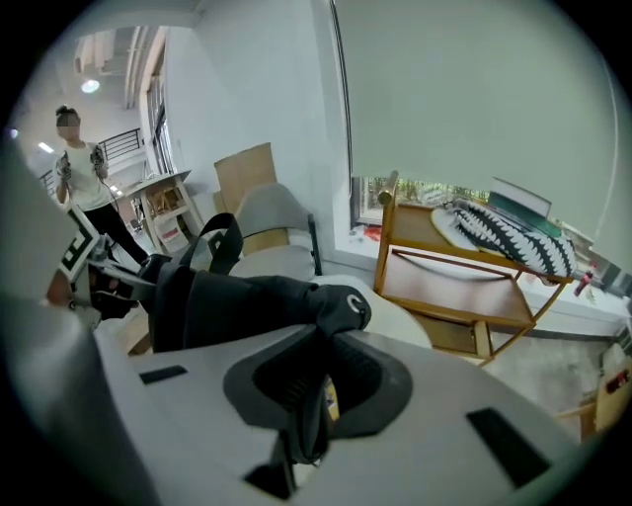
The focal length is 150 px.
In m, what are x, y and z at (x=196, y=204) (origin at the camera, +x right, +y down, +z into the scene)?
(-1.130, -0.452, 1.090)

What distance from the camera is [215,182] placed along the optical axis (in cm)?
111.4

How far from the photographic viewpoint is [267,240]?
105.7cm

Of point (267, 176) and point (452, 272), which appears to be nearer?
point (452, 272)

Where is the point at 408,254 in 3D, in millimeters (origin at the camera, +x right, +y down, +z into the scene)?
(416, 3, 649)

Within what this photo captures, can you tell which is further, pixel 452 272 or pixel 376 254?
pixel 376 254

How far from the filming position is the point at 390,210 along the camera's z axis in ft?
1.125

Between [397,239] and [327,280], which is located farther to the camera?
[327,280]

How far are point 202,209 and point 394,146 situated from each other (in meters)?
1.567

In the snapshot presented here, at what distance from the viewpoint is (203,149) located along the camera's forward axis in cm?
97.4

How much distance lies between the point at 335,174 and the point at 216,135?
102.4 cm

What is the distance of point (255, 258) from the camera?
0.785 metres

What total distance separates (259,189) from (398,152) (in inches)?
30.52

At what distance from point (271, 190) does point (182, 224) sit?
190.3 cm

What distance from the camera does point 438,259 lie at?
0.588 meters

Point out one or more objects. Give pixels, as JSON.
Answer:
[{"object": "black-and-white striped cushion", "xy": [504, 238]}, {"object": "wooden shelf rack", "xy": [464, 282]}]

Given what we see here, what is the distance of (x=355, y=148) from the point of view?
688 millimetres

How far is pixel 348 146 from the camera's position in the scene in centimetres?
69.7
